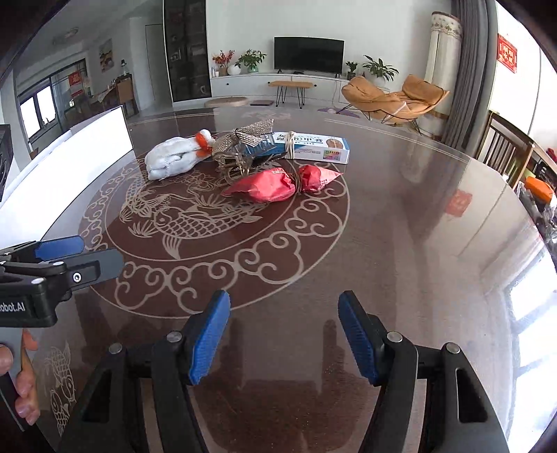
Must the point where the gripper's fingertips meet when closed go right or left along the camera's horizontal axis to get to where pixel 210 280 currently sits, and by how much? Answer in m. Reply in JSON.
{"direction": "left", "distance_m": 0.056}

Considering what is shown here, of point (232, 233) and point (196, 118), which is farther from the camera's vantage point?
point (196, 118)

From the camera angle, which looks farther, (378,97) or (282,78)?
(282,78)

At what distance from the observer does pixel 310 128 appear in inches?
14.94

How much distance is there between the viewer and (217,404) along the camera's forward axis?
0.095 metres

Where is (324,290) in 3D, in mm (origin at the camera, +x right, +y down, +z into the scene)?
(32, 39, 153)

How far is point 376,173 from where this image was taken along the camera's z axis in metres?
0.268

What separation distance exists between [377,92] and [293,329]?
235.7cm

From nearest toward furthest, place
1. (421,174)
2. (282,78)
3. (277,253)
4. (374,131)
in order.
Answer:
(277,253) → (421,174) → (374,131) → (282,78)

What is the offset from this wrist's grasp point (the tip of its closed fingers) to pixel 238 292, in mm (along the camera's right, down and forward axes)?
(-33, 4, 20)

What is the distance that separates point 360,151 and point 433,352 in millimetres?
325

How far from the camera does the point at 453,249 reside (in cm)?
17.8

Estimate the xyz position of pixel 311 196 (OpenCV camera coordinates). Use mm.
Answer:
(32, -44, 226)

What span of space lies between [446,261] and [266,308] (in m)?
0.181

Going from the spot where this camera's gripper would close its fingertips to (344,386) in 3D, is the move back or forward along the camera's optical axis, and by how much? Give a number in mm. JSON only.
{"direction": "back", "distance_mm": 25}

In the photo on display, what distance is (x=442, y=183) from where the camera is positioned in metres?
0.270

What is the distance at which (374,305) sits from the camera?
0.143m

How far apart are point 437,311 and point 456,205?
0.193 meters

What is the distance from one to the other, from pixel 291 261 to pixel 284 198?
0.072m

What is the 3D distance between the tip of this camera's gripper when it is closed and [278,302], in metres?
0.020

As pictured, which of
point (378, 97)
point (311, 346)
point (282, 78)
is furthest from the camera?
point (282, 78)

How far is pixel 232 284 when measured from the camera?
154 mm

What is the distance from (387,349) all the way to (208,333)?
77mm

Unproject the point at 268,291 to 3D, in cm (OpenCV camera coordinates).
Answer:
(-0.9, 3.9, 15.1)

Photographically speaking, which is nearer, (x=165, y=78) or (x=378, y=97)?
(x=378, y=97)

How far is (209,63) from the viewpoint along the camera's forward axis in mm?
2363

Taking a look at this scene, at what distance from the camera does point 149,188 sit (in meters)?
0.237
